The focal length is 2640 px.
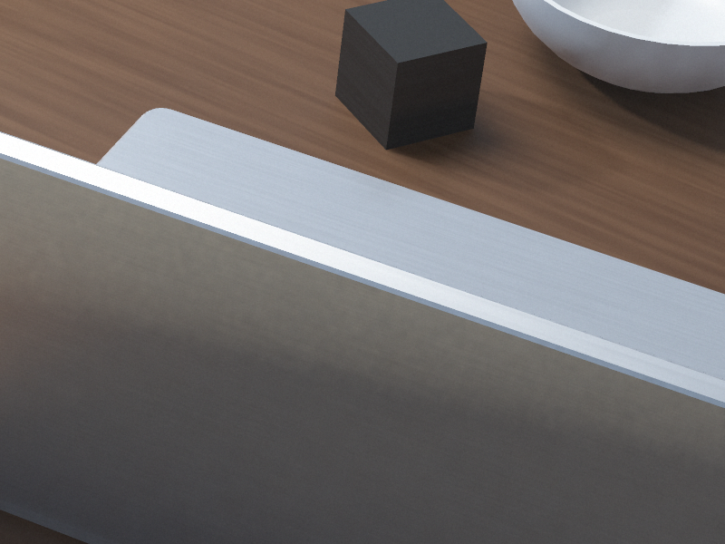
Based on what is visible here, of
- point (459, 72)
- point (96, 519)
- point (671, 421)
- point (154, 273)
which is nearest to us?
point (671, 421)

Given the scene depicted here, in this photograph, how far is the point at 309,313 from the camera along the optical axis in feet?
2.337

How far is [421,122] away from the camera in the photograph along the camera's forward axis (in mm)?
1108

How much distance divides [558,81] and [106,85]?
0.655 ft

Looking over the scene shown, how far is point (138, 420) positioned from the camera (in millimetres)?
809

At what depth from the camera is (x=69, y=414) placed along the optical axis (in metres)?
0.826

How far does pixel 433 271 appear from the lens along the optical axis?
102.3 centimetres

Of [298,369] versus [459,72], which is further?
[459,72]

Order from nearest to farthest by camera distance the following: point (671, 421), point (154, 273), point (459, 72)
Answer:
point (671, 421)
point (154, 273)
point (459, 72)

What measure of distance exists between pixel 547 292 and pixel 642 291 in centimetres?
3.8

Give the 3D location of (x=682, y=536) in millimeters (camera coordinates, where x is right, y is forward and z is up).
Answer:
(88, 725, -73)

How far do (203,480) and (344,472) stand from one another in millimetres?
64

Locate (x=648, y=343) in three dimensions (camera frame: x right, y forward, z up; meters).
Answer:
(0.109, 1.002, -0.027)

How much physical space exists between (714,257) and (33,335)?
370mm

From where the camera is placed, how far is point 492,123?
1.130 m

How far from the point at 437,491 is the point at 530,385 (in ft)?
0.266

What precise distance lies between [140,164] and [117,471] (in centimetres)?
23.9

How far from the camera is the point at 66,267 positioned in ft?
2.458

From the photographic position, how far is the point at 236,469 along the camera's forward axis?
808 mm

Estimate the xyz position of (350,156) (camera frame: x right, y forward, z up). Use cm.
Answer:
(-0.5, 110.0, 4.8)

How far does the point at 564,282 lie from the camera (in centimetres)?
102.7

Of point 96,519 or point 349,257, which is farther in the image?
point 96,519
